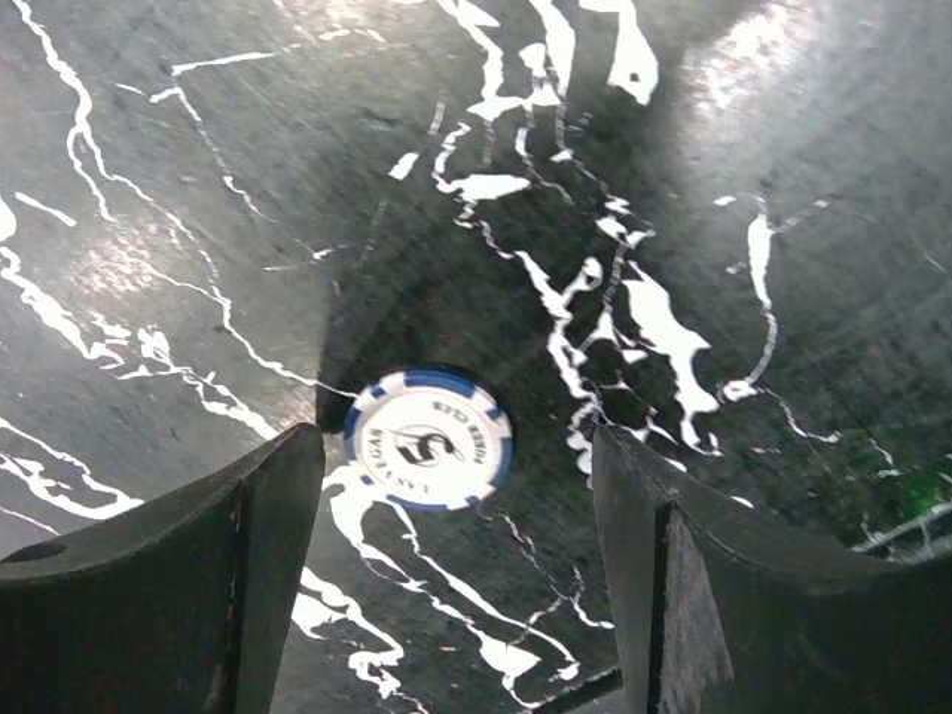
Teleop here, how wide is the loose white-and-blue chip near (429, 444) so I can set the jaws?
4.0 centimeters.

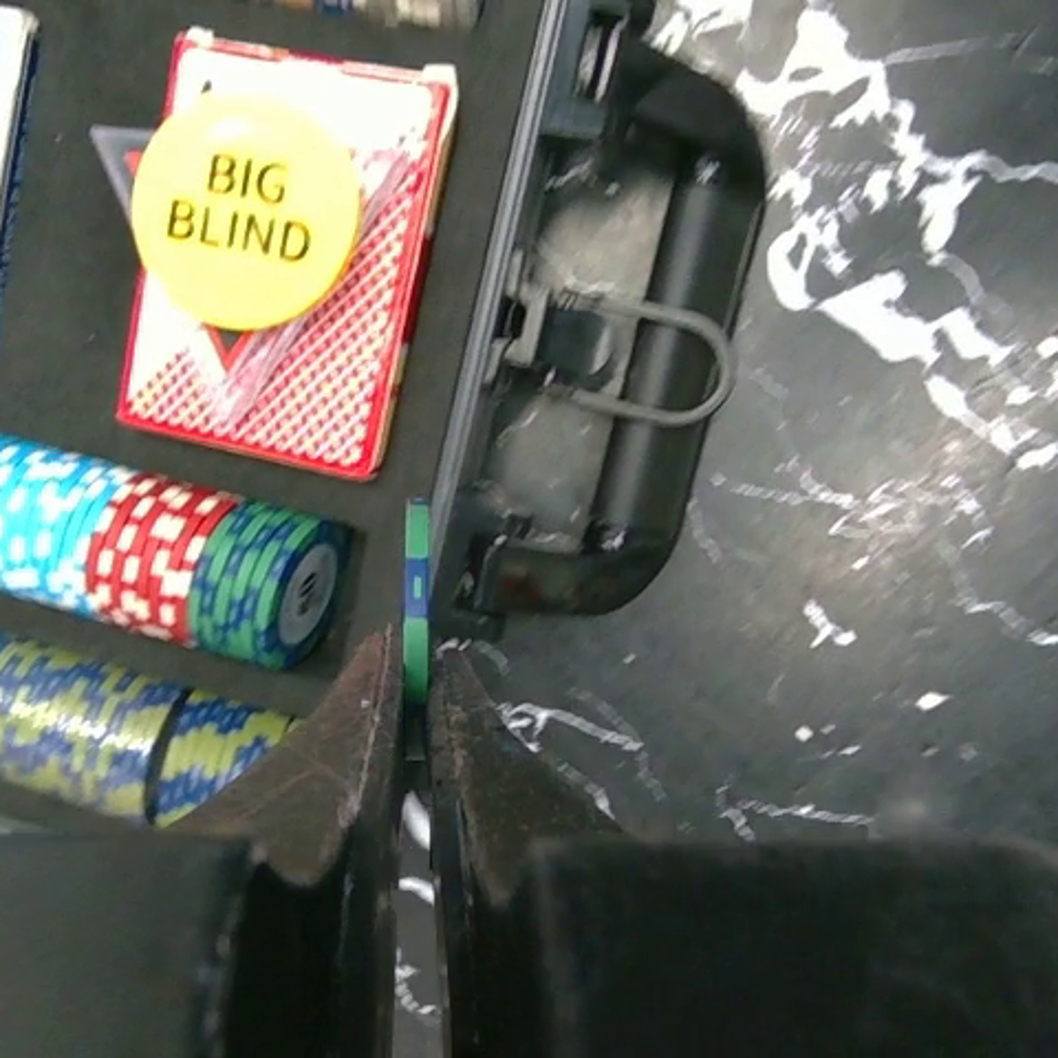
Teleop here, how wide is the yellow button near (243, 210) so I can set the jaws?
5.1 centimeters.

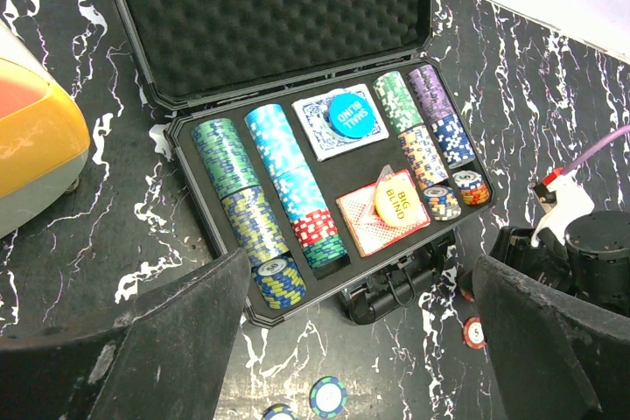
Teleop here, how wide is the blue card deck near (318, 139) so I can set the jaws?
7.9 centimeters.

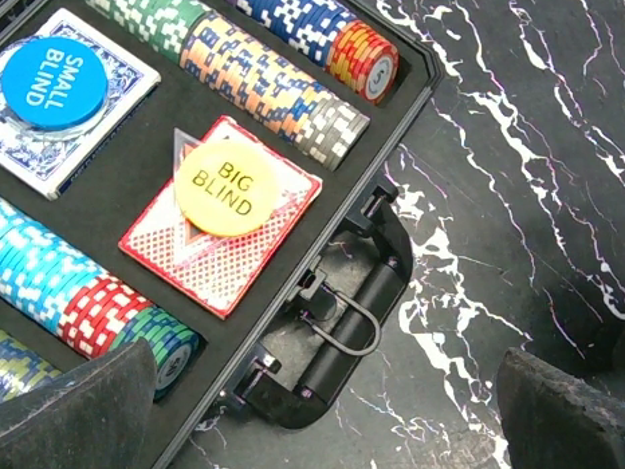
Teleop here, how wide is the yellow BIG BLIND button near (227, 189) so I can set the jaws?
5.1 centimeters.

